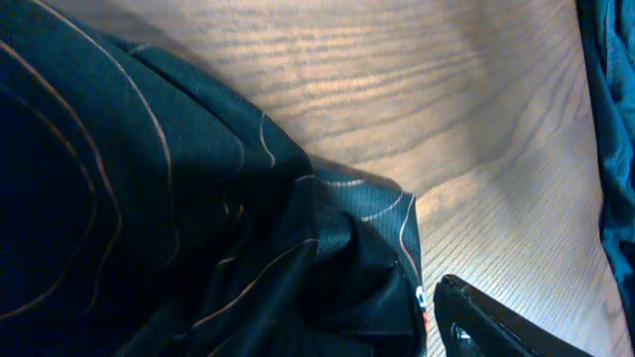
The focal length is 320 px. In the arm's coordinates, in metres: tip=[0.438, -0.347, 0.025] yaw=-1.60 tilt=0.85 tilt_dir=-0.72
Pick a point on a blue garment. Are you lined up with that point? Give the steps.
Blue garment: at (605, 82)
Going straight down, the gripper lands at: (268, 279)
Gap right in the picture ≈ 0.389 m
Gap up in the picture ≈ 0.182 m
Picture right, in the arm's axes = (cos(yaw), sin(yaw)) = (cos(-1.60), sin(-1.60)) = (-0.029, -1.000)
Picture up, in the arm's axes = (-sin(yaw), cos(yaw)) = (1.000, -0.029)
Move = gap right × picture right + gap up × picture up = 0.389 × (-0.029, -1.000) + 0.182 × (1.000, -0.029) = (0.171, -0.394) m
Target = tip + move = (0.438, -0.347) + (0.171, -0.394) = (0.609, -0.741) m
Length of the move = √(0.171² + (-0.394)²) = 0.430 m
Lined up (within 0.02 m)? 0.430 ≥ 0.02, so no
